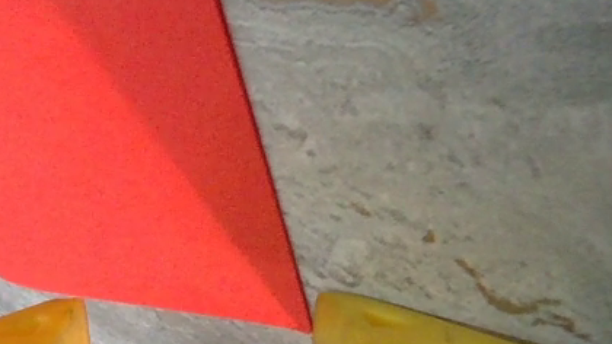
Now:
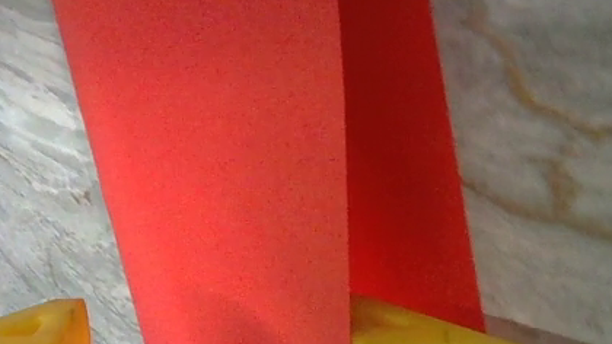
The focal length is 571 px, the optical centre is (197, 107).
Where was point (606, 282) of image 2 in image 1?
[350, 52]
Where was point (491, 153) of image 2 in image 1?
out of view
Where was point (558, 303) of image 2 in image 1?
[316, 92]
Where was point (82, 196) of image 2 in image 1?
out of view
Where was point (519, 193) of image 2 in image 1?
out of view
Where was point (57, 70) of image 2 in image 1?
out of view
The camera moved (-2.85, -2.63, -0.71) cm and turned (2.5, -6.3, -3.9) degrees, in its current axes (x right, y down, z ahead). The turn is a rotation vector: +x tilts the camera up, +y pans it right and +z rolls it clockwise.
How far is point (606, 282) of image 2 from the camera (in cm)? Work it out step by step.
Same point in image 1: (350, 52)
Lens distortion: too large to triangulate
Depth by eye ≈ 7.8 cm
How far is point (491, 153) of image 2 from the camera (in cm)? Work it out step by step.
Same point in image 1: out of view, so can't triangulate
Depth by eye ≈ 8.3 cm
